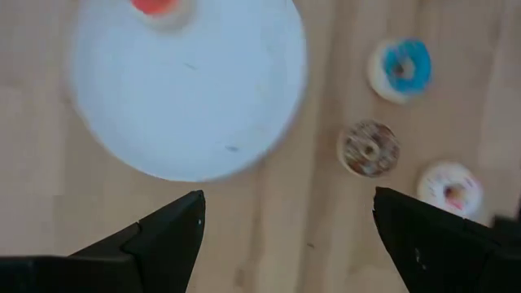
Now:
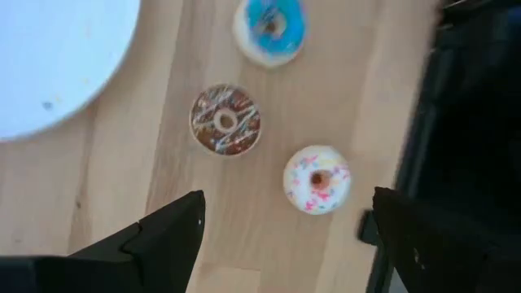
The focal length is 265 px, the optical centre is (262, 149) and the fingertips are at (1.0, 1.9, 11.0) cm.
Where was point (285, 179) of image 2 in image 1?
[421, 192]
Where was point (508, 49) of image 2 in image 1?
out of view
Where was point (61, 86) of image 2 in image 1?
[244, 134]
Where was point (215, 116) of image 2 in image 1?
[362, 147]
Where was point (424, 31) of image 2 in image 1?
out of view
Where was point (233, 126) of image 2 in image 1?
[377, 154]
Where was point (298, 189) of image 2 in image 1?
[436, 201]
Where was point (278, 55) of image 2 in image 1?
[411, 92]
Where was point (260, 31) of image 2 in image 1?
[395, 74]
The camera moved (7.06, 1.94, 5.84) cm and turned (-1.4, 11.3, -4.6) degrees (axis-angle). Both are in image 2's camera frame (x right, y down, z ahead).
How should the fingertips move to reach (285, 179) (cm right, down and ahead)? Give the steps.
Match in image 1: (421, 192)
Lens distortion: small
Corrected for the turn = (421, 192) rotated by (1.4, -11.3, 4.6) degrees = (353, 191)
Parallax in x = 353 − 285 = 68 px
Pixels from centre = 353 − 262 = 91 px
Depth = (focal length × move right − pixels from centre × move ahead) / parallax = (265 × 7.06 − 91 × 5.84) / 68 = (1870.9 − 531.44) / 68 = 1339.46 / 68 = 19.7 cm
Right of the camera = (x − centre x) × depth / focal length = (285 − 262) × 19.7 / 265 = 1.7 cm
Down from the camera = (y − centre y) × depth / focal length = (179 − 149) × 19.7 / 265 = 2.2 cm
Offset = (right, down, depth) − fingertips = (1.7, 2.2, 19.7) − (1.0, 1.9, 11.0) = (0.7, 0.3, 8.7) cm
Between the fingers? no
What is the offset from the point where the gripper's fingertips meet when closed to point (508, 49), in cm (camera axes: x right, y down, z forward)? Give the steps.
Match in image 1: out of view, so can't triangulate
Depth by eye ≈ 19.5 cm
Right of the camera ≈ 18.3 cm
Down from the camera ≈ -7.5 cm
Offset = (right, down, depth) − fingertips = (18.3, -7.5, 19.5) − (1.0, 1.9, 11.0) = (17.3, -9.4, 8.5) cm
Between the fingers? no
